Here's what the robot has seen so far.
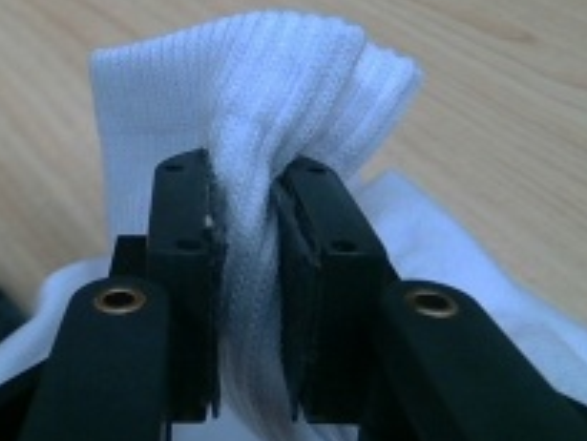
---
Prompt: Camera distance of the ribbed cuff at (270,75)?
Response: Approximately 4.6 inches.

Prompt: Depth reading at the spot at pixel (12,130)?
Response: Roughly 7.4 inches.

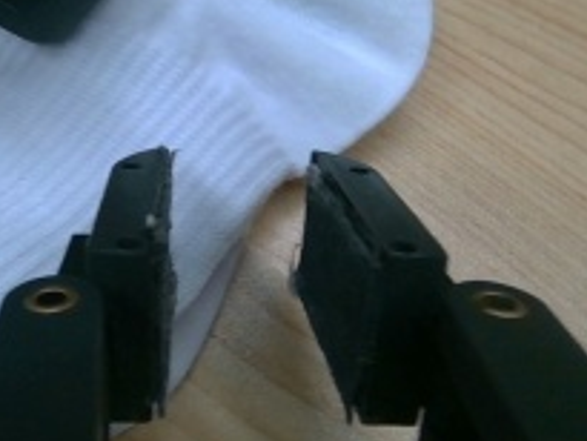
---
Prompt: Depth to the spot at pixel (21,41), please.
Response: Somewhere near 5.1 inches.

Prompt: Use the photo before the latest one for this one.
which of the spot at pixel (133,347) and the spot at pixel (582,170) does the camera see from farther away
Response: The spot at pixel (582,170) is deeper.

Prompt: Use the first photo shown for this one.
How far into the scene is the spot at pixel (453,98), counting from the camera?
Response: Roughly 8.3 inches from the viewpoint.

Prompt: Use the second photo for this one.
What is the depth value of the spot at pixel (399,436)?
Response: I'd say 4.5 inches.

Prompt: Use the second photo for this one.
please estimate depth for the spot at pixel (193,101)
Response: The spot at pixel (193,101) sits about 4.7 inches away.

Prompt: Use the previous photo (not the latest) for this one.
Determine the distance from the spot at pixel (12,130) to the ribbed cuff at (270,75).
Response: About 4.4 inches.

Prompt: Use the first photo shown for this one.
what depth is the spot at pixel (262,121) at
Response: Looks like 4.4 inches.

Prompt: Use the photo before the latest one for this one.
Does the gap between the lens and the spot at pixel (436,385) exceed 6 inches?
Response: no

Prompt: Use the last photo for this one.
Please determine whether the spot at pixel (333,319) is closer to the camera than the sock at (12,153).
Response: yes

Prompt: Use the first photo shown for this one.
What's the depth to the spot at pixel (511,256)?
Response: It's roughly 7.2 inches from the lens.

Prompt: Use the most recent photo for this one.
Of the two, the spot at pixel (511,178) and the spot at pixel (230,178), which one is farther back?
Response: The spot at pixel (511,178) is further.

